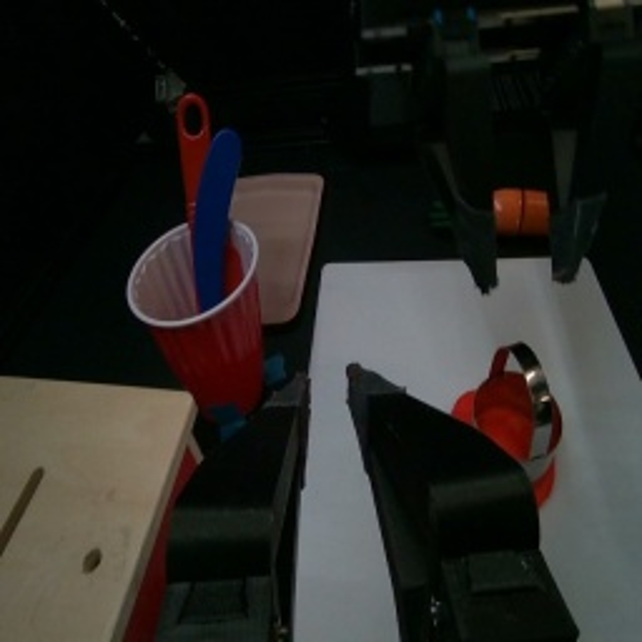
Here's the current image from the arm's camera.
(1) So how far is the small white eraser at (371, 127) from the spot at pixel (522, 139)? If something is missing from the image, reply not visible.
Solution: not visible
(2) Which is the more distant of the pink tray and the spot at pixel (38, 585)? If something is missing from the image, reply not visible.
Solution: The pink tray is further away.
